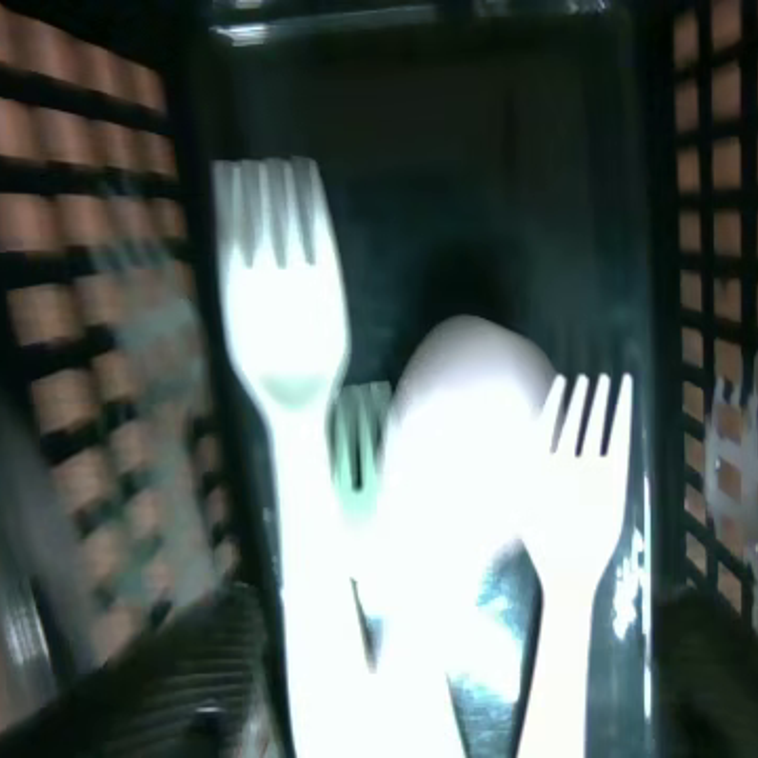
To reach the white fork at 573,514, the hand has to go right.
The fingertips would draw level with the white fork at 573,514 after a forward move of 6.6 cm.
